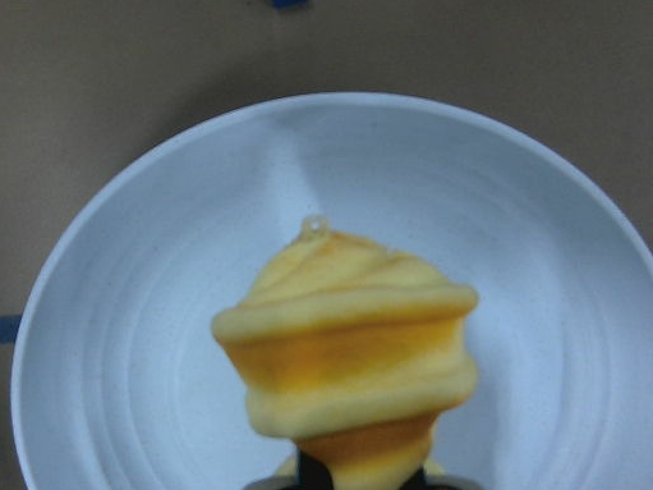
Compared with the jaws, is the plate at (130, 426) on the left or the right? Left
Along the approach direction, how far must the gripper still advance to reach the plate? 3.6 cm
